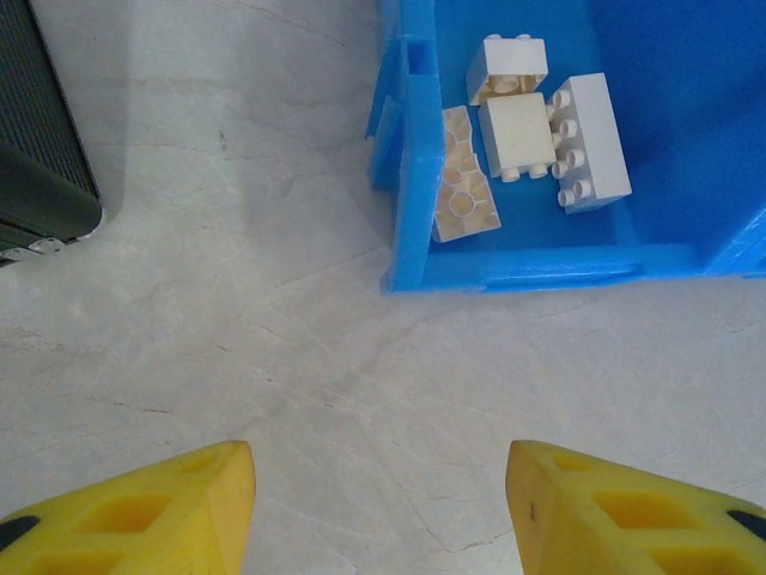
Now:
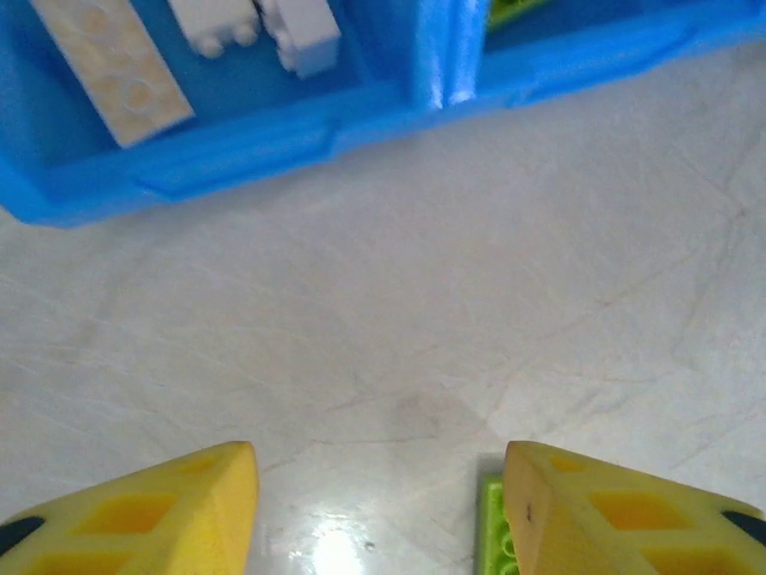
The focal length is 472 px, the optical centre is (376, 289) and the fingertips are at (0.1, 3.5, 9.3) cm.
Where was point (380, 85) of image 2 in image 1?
[678, 247]
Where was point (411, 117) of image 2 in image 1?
[694, 276]
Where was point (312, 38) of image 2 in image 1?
[612, 194]
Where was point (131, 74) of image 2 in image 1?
[462, 188]
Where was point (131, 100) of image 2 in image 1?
[457, 206]
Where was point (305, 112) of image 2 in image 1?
[618, 252]
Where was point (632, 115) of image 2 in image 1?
out of view
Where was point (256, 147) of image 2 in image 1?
[573, 269]
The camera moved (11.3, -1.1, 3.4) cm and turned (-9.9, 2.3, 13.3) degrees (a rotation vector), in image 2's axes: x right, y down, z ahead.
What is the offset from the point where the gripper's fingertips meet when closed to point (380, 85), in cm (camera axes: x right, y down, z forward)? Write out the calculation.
In image 1: (678, 247)
Lens distortion: small
Without the rotation = (678, 247) rotated by (9.9, -2.3, -13.3) degrees = (637, 97)
Disparity in x = 637 - 380 = 257 px
Pixels from centre = 637 - 376 = 261 px
Depth = (focal length × move right - pixels from centre × move ahead) / disparity = (472 × 11.3 - 261 × 3.4) / 257 = (5333.6 - 887.4) / 257 = 4446.2 / 257 = 17.3 cm
Right of the camera = (x - centre x) × depth / focal length = (380 - 376) × 17.3 / 472 = 0.1 cm
Down from the camera = (y - centre y) × depth / focal length = (85 - 289) × 17.3 / 472 = -7.5 cm
From the fingertips = (right, down, depth) - fingertips = (0.1, -7.5, 17.3) - (0.1, 3.5, 9.3) = (0.0, -11.0, 8.0) cm
Between the fingers? no
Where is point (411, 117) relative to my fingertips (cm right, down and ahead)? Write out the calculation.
In image 1: (694, 276)
Lens distortion: small
Without the rotation = (694, 276) rotated by (9.9, -2.3, -13.3) degrees = (656, 123)
Disparity in x = 656 - 411 = 245 px
Pixels from centre = 656 - 376 = 280 px
Depth = (focal length × move right - pixels from centre × move ahead) / disparity = (472 × 11.3 - 280 × 3.4) / 245 = (5333.6 - 952) / 245 = 4381.6 / 245 = 17.9 cm
Right of the camera = (x - centre x) × depth / focal length = (411 - 376) × 17.9 / 472 = 1.3 cm
Down from the camera = (y - centre y) × depth / focal length = (117 - 289) × 17.9 / 472 = -6.5 cm
From the fingertips = (right, down, depth) - fingertips = (1.3, -6.5, 17.9) - (0.1, 3.5, 9.3) = (1.2, -10.0, 8.6) cm
Between the fingers? no
